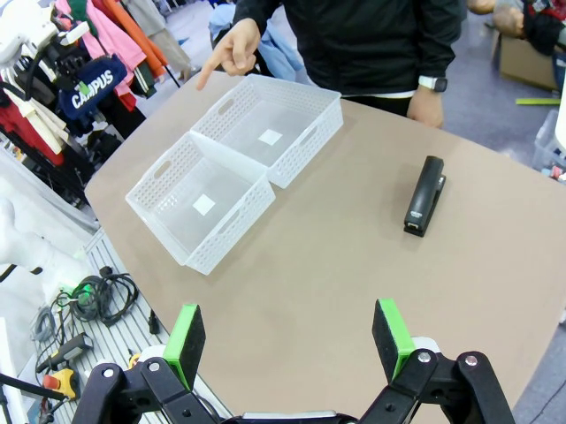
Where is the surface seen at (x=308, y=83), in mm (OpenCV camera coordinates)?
(189, -1046, 2331)

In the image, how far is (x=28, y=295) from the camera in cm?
163.6

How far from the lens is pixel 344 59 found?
65.4 cm

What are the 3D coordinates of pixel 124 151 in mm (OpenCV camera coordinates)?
(-522, -221, 949)

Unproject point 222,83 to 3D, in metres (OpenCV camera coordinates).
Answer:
(-0.191, -0.422, 0.930)

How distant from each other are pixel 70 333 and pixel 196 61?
3.05m

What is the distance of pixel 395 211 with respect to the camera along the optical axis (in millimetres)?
491

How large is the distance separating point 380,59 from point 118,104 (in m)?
1.72

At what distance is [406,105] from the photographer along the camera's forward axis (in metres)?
0.71

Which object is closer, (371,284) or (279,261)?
(371,284)

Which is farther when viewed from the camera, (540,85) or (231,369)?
(540,85)

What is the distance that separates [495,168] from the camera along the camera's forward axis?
456mm

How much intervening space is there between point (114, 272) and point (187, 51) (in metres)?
3.32

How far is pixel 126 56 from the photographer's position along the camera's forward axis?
1598 mm

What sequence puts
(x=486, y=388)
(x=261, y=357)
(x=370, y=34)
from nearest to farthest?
(x=486, y=388) < (x=261, y=357) < (x=370, y=34)

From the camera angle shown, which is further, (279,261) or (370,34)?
(370,34)

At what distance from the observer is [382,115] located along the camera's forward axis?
611 mm

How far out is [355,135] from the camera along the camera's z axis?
60.8 cm

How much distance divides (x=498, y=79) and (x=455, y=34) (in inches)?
67.50

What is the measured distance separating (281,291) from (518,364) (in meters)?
0.37

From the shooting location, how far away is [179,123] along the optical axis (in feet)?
2.94

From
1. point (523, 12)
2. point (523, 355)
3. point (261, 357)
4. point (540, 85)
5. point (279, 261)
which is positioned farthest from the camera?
point (540, 85)

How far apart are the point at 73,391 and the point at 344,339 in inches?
30.12
